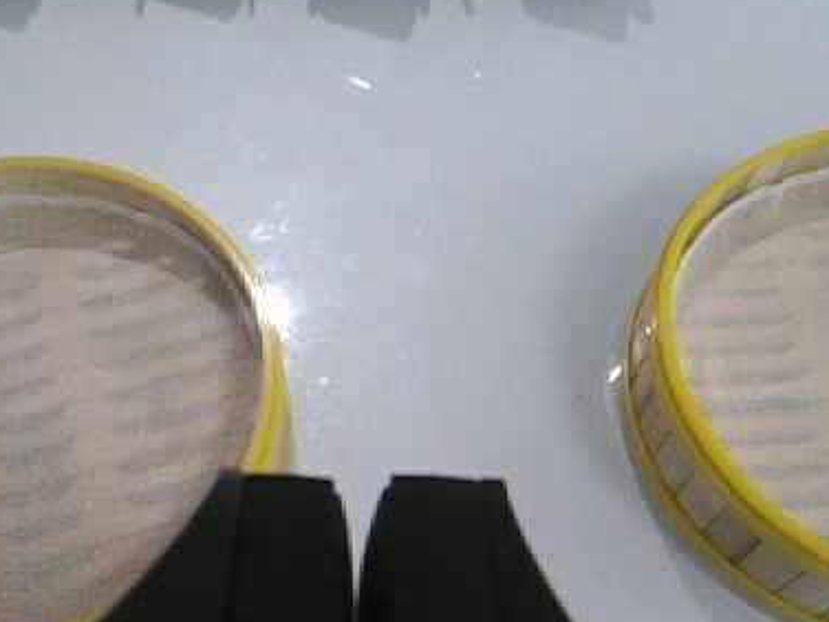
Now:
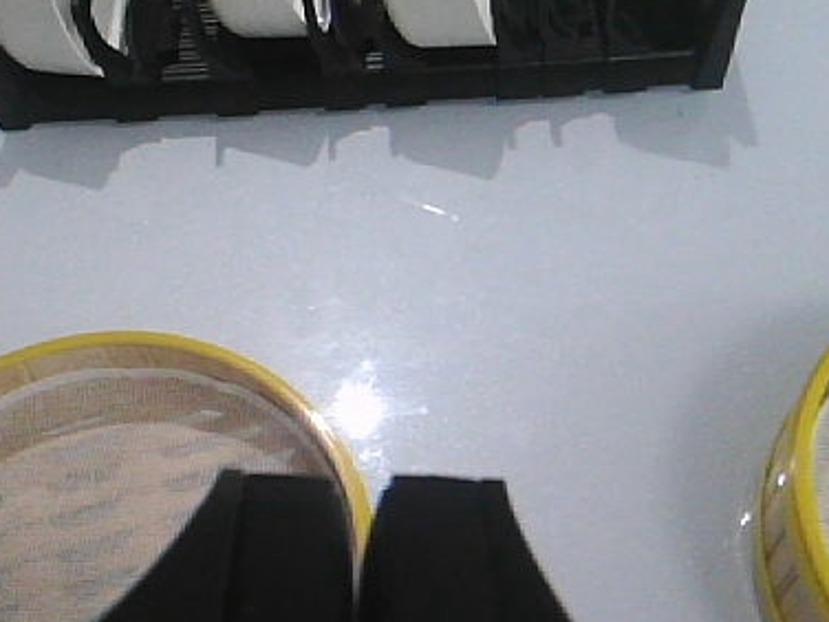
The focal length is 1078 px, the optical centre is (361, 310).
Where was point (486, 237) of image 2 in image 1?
[396, 95]
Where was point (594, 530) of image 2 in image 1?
[481, 360]
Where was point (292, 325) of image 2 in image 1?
[208, 169]
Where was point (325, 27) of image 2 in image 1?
out of view
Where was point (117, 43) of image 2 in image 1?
out of view
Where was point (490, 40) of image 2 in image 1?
out of view
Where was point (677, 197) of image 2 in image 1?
[577, 67]
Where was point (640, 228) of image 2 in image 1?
[540, 94]
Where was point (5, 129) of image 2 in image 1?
out of view
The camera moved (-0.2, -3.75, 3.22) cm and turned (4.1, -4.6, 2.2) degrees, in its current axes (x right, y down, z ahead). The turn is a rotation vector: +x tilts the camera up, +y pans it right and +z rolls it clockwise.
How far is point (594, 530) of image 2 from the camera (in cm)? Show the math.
In image 1: (481, 360)
Lens distortion: small
Corrected for the turn = (481, 360) rotated by (-4.1, 4.6, -2.2) degrees = (574, 432)
Parallax in y = 432 - 530 = -98 px
Pixels from centre = 432 - 310 = 122 px
Depth = (focal length * move down - pixels from centre * move ahead) / parallax = (1078 * (-3.75) - 122 * 3.22) / (-98) = (-4042.5 - 392.84) / (-98) = -4435.34 / (-98) = 45.3 cm
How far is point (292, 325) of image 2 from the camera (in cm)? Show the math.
In image 1: (208, 169)
Lens distortion: small
Corrected for the turn = (208, 169) rotated by (-4.1, 4.6, -2.2) degrees = (292, 252)
Parallax in y = 252 - 325 = -73 px
Pixels from centre = 252 - 310 = -58 px
Depth = (focal length * move down - pixels from centre * move ahead) / parallax = (1078 * (-3.75) - (-58) * 3.22) / (-73) = (-4042.5 - (-186.76)) / (-73) = -3855.74 / (-73) = 52.8 cm
